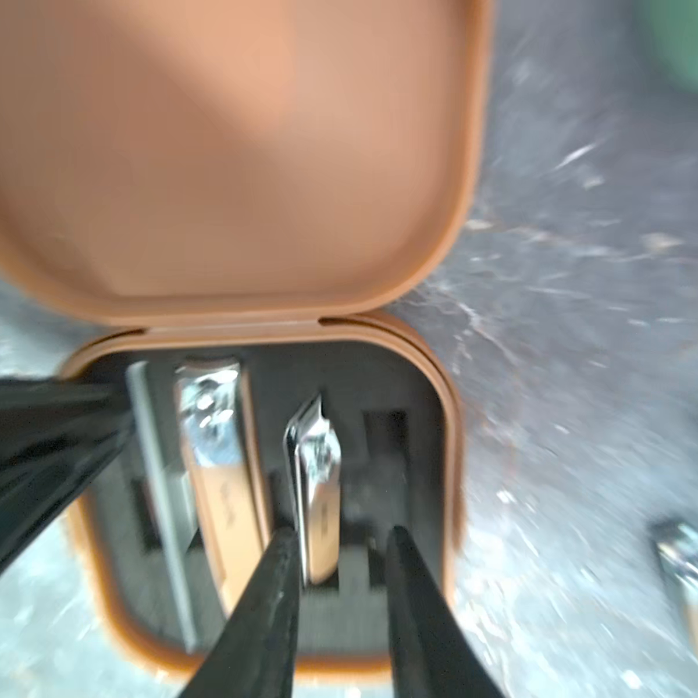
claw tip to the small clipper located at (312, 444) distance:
3cm
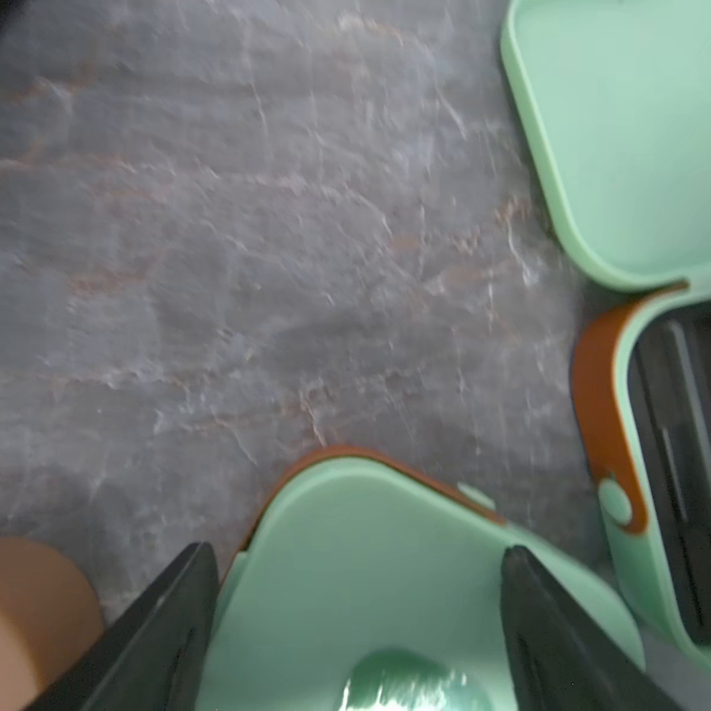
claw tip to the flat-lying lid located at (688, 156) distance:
17cm
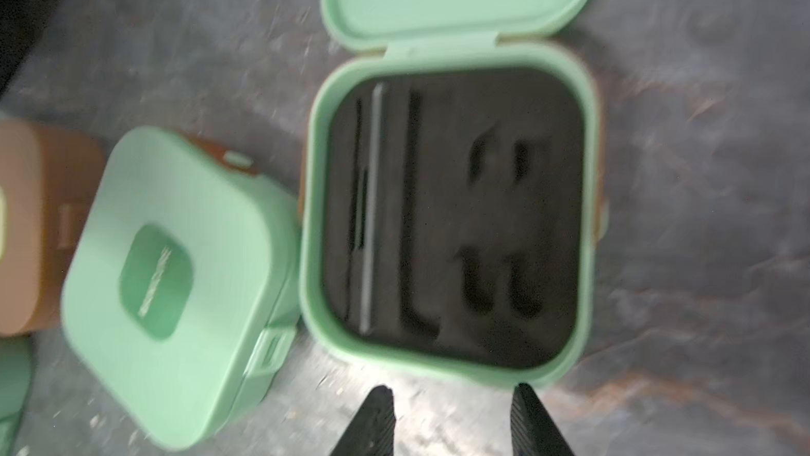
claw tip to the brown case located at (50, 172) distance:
24cm
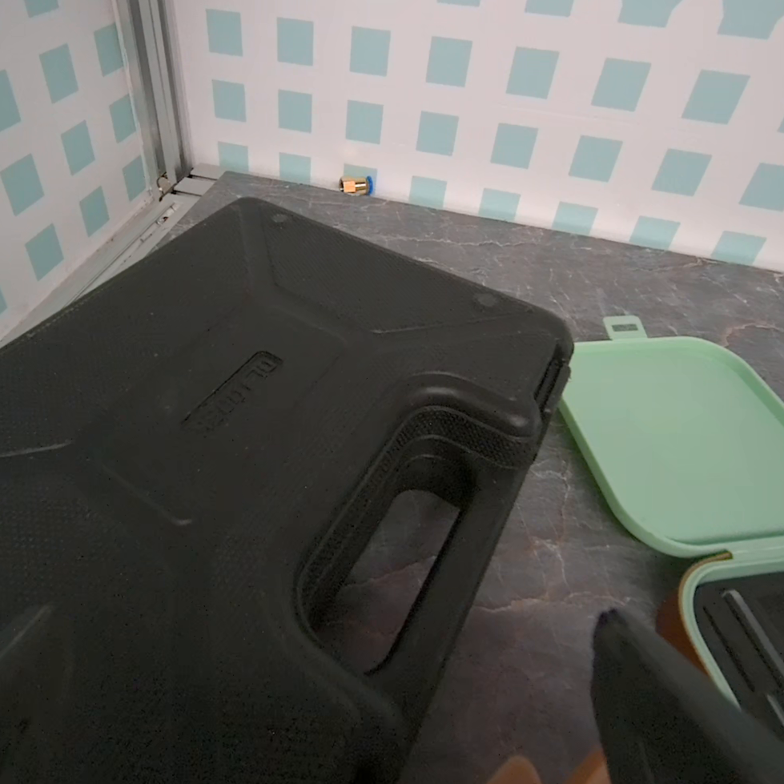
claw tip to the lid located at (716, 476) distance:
21cm
